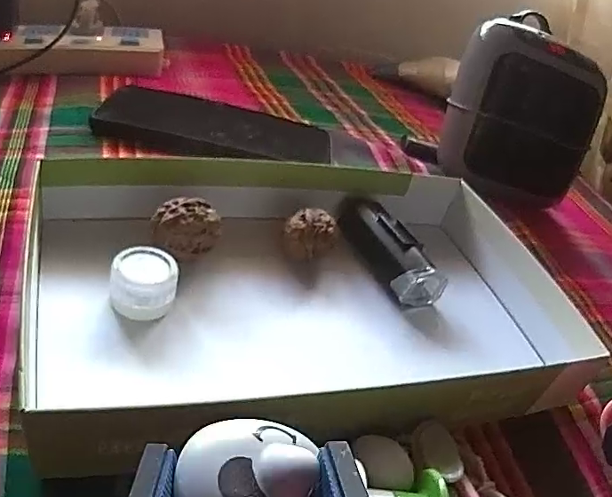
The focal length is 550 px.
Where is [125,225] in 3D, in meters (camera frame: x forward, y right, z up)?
(0.258, -0.088, 0.012)

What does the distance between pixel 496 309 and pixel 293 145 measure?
0.168 metres

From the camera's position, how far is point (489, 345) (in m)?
0.260

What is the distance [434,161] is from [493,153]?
5.7cm

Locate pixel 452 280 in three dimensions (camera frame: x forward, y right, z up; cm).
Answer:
(29.7, 8.2, -1.6)

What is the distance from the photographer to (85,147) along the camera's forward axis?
31.4cm

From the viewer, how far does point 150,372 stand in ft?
0.631

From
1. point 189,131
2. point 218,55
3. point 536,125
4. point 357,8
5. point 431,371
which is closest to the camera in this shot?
point 431,371

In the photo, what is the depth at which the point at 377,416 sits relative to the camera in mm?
175

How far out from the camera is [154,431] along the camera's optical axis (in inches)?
5.72

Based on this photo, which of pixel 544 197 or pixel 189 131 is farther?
pixel 544 197

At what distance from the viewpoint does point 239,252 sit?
0.265m

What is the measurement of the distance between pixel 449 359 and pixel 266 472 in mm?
156

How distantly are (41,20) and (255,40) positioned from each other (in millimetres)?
241

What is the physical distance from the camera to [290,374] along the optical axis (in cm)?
21.0

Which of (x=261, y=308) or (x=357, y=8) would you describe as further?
(x=357, y=8)

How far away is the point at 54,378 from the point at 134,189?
11.0 cm

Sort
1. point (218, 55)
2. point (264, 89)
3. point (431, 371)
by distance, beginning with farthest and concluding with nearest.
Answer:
point (218, 55) > point (264, 89) > point (431, 371)

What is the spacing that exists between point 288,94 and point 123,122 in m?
0.192

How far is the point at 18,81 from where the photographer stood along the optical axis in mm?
388

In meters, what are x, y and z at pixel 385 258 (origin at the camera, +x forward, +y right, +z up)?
(0.268, 0.039, -0.005)

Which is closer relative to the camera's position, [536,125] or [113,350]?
[113,350]

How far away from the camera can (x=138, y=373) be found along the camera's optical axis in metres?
0.190
